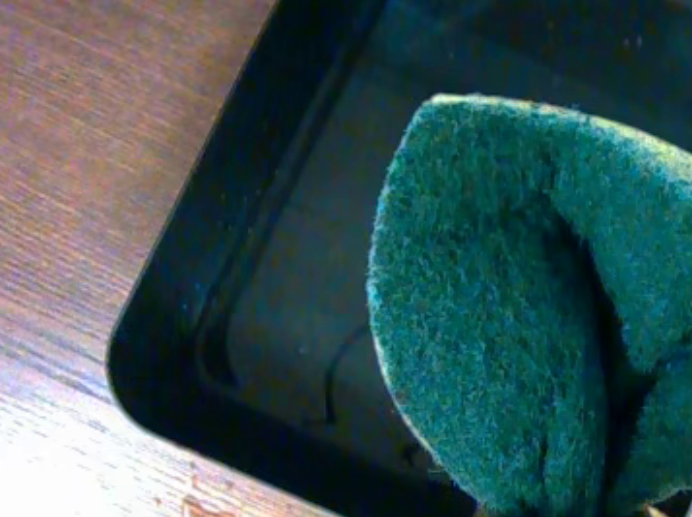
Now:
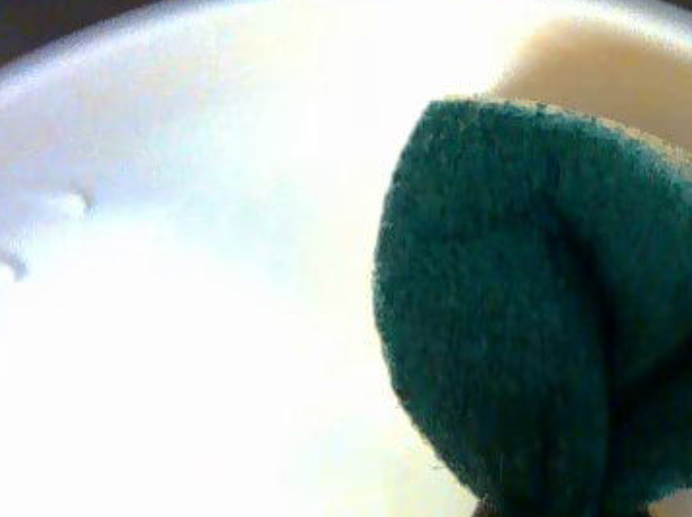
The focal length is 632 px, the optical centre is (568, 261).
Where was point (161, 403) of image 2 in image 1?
out of view
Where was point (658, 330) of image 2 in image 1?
moved
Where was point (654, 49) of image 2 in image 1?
out of view
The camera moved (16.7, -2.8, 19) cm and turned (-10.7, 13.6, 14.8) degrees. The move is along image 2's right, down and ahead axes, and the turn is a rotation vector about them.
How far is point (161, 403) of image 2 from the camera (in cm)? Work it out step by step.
Same point in image 1: out of view, so can't triangulate
Depth ~ 9.7 cm
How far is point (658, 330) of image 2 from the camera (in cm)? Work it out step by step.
Same point in image 1: it moved, so can't triangulate
Depth ~ 7.8 cm
